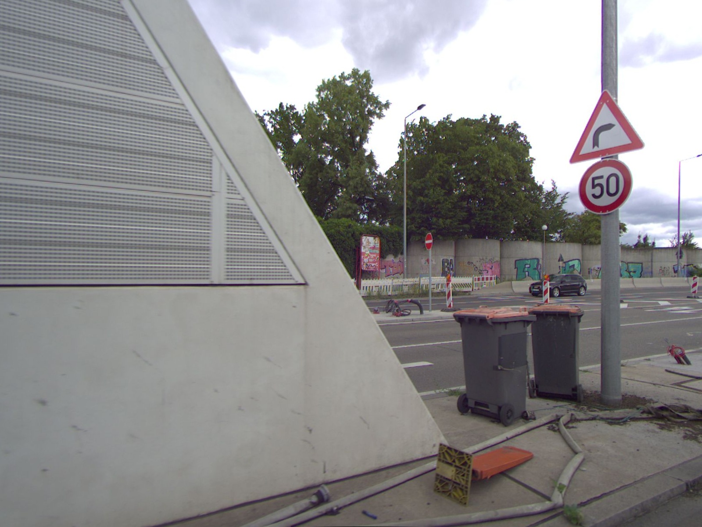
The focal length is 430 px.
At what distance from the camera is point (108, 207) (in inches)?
93.6

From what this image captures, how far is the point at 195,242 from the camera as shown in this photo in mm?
2570

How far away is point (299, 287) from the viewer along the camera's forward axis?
2851mm

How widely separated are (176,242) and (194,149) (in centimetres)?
53

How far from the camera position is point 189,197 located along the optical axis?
8.34 ft

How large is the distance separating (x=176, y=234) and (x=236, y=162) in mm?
544

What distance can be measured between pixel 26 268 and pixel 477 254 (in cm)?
3774

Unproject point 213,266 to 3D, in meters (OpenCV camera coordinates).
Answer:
(-0.82, 0.02, 2.61)

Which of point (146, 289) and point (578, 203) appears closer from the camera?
point (146, 289)

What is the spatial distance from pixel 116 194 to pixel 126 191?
5cm

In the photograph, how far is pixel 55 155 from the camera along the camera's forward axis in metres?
2.25

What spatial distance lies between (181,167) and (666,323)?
573 inches

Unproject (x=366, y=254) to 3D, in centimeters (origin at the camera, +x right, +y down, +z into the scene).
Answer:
(119, -71, 3334)

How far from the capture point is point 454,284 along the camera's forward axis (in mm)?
29006

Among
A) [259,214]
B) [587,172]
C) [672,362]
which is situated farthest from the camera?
[672,362]

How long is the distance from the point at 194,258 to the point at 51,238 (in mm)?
682

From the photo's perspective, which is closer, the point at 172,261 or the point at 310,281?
the point at 172,261

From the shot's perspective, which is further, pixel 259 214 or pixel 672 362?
pixel 672 362

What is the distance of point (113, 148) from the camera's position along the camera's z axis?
7.72 feet

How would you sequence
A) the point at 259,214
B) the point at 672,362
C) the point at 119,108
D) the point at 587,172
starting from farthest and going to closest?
the point at 672,362 > the point at 587,172 > the point at 259,214 > the point at 119,108

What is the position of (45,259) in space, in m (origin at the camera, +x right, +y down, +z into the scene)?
(-1.52, -0.02, 2.22)

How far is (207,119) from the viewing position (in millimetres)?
2604

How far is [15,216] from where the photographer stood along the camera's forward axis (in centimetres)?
218
